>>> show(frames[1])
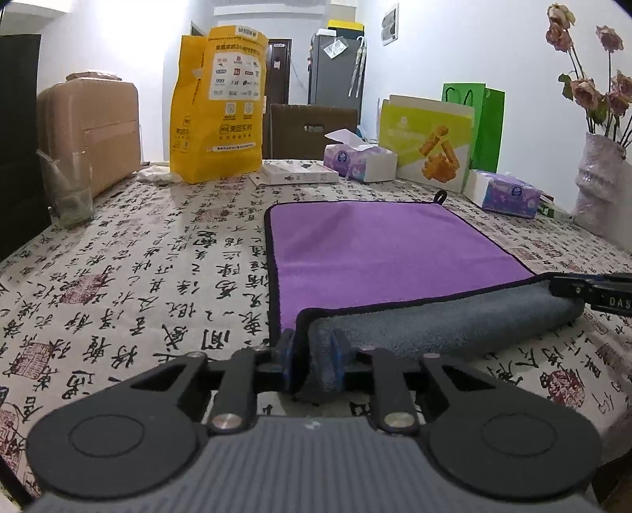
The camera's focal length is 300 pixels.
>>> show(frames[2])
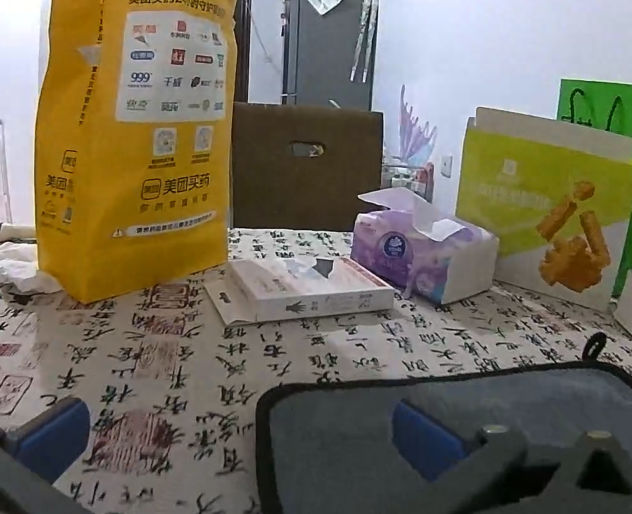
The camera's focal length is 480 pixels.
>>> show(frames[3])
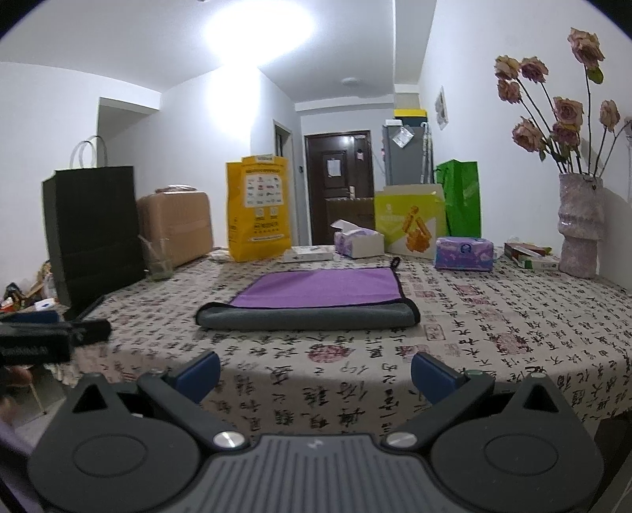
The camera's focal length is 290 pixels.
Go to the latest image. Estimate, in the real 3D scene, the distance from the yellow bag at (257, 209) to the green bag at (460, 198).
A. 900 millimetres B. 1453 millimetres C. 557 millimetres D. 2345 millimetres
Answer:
C
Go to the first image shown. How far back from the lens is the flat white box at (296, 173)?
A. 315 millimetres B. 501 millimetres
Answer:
B
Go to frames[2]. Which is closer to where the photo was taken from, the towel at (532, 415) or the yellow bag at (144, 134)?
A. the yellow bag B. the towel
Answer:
B
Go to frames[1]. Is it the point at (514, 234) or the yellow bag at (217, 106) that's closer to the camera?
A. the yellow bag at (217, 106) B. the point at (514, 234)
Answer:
B
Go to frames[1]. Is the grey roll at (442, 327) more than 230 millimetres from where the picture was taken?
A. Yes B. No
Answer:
B
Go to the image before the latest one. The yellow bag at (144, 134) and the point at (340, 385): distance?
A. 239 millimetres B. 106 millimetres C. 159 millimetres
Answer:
A
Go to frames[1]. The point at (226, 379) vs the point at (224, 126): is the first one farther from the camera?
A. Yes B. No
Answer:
B
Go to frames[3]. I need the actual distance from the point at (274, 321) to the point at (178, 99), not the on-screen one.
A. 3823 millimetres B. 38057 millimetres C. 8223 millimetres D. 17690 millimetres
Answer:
A
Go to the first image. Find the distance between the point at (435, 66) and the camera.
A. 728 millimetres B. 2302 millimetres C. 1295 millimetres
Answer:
C
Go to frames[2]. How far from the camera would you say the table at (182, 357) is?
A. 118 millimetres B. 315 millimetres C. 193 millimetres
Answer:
B
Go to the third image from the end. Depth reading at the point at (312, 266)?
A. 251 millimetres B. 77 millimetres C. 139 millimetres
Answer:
A
